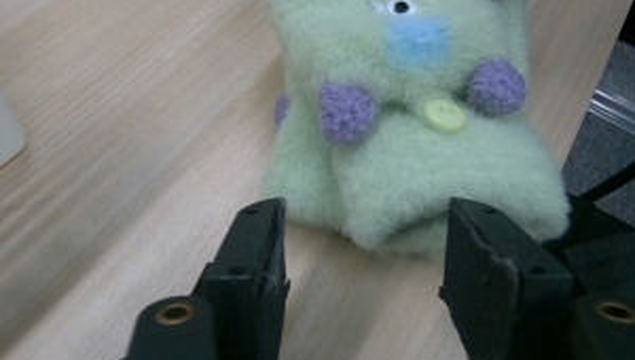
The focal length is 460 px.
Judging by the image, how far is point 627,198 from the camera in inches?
40.51

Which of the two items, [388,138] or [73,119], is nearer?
[388,138]

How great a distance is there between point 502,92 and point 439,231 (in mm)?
42

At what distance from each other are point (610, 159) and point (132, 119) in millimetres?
1204

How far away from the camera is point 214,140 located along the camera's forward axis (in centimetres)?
15.3

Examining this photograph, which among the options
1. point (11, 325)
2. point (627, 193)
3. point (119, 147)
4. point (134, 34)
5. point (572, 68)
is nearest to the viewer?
point (11, 325)

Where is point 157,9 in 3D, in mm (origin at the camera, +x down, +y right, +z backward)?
(-65, -61, -181)

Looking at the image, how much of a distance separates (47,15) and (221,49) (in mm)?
64

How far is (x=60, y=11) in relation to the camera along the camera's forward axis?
0.174m

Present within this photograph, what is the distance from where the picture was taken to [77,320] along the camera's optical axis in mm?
119

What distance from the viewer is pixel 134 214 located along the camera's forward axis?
13.6cm

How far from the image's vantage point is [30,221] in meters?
0.131

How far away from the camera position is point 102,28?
0.172 metres

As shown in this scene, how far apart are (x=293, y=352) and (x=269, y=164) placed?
55 millimetres

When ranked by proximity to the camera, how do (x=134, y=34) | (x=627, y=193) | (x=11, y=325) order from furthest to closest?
(x=627, y=193), (x=134, y=34), (x=11, y=325)

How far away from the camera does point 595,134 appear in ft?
3.658

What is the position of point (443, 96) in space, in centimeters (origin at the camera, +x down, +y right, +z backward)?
(-2.2, 3.4, -12.3)

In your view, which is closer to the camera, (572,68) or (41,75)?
(41,75)

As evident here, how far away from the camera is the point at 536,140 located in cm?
12.6

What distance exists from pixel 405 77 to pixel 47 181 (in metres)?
0.108

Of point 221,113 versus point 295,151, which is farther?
point 221,113

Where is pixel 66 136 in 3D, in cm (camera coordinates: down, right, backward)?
(-1.4, -7.9, -14.7)

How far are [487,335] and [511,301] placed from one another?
11 millimetres
